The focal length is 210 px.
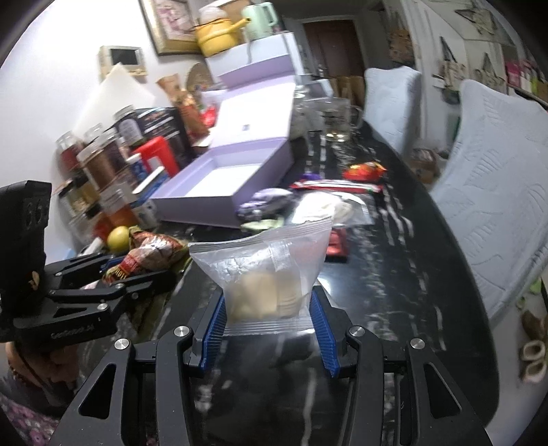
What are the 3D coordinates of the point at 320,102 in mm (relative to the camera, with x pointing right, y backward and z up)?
(124, -434, 323)

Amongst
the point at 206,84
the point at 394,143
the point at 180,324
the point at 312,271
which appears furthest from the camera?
the point at 206,84

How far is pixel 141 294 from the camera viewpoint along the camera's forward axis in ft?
0.425

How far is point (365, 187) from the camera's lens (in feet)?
0.909

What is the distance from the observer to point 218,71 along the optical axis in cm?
92.2

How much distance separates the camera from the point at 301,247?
4.79 inches

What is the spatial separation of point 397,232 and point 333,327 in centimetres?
20.4

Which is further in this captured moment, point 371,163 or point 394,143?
point 394,143

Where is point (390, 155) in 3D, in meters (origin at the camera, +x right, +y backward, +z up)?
(0.262, -0.381, 0.171)

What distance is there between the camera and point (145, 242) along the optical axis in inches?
5.87

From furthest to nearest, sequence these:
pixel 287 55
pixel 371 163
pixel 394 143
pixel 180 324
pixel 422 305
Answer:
pixel 394 143 → pixel 287 55 → pixel 371 163 → pixel 180 324 → pixel 422 305

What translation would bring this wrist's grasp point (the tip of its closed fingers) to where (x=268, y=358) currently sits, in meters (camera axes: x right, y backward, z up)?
(-0.002, -0.037, -0.074)

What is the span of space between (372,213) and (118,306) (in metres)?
0.300

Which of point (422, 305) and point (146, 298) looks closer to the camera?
point (146, 298)

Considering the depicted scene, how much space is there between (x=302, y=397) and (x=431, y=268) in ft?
0.603

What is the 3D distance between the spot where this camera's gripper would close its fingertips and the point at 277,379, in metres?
0.089

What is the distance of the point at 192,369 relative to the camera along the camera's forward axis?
0.201 ft

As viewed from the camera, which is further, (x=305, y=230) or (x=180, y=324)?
(x=180, y=324)

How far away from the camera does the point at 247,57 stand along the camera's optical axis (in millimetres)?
840

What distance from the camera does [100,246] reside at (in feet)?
1.203

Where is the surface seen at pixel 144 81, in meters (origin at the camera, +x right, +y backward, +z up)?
(-0.514, -0.583, 0.625)

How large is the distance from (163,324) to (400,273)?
0.277 meters

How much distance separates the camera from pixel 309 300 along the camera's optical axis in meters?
0.119

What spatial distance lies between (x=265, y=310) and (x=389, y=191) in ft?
0.931

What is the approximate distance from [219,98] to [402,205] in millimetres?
675

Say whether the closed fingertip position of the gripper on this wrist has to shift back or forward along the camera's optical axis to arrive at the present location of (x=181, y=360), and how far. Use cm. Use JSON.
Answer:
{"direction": "back", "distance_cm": 7.0}

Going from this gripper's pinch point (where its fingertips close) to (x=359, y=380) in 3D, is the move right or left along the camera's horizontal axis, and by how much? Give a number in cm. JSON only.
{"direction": "right", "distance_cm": 2.7}
